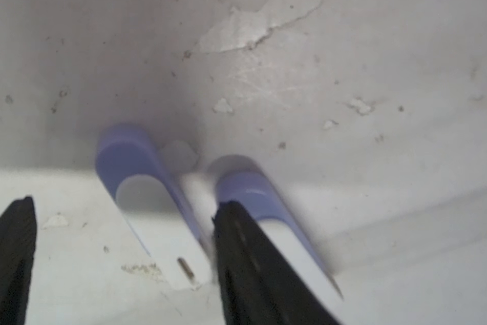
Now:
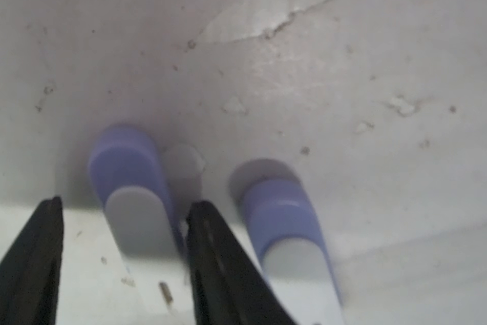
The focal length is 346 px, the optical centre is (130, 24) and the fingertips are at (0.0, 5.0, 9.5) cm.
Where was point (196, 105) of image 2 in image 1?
[190, 106]
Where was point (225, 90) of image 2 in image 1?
[215, 93]
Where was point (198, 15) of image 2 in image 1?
[193, 29]
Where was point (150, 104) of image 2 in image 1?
[151, 106]
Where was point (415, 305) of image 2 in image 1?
[379, 281]
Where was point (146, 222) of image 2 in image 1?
[155, 209]
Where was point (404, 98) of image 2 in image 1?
[362, 100]
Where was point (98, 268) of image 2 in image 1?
[100, 257]
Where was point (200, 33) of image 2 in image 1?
[195, 44]
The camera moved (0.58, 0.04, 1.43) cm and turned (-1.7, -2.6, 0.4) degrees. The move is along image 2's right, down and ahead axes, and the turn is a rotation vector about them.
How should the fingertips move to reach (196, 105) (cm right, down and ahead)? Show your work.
Same point in image 1: (190, 106)
Lens distortion: small
Without the rotation = (190, 106) rotated by (1.7, 2.6, -0.4) degrees = (206, 95)
Parallax in x = 206 - 196 = 10 px
Pixels from centre = 206 - 130 = 76 px
Depth = (focal length × move right - pixels from centre × move ahead) / parallax = (346 × 0.58 - 76 × 1.43) / 10 = (200.68 - 108.68) / 10 = 92 / 10 = 9.2 cm
Right of the camera ≈ 1.7 cm
Down from the camera ≈ 2.0 cm
Offset = (right, down, depth) - fingertips = (1.7, 2.0, 9.2) - (0.0, 5.0, 9.5) = (1.7, -3.0, -0.3) cm
Would the fingertips close on that exact spot? no
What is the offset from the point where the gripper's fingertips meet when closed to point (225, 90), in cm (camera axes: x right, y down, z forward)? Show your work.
Same point in image 1: (215, 93)
Lens distortion: small
Without the rotation = (215, 93) rotated by (1.7, 2.6, -0.4) degrees = (232, 83)
Parallax in x = 232 - 225 = 7 px, too small to triangulate
Depth by eye ≈ 8.5 cm
Right of the camera = (x - centre x) × depth / focal length = (225 - 130) × 8.5 / 346 = 2.3 cm
Down from the camera = (y - centre y) × depth / focal length = (90 - 24) × 8.5 / 346 = 1.6 cm
Offset = (right, down, depth) - fingertips = (2.3, 1.6, 8.5) - (0.0, 5.0, 9.5) = (2.3, -3.4, -1.0) cm
Would the fingertips close on that exact spot? no
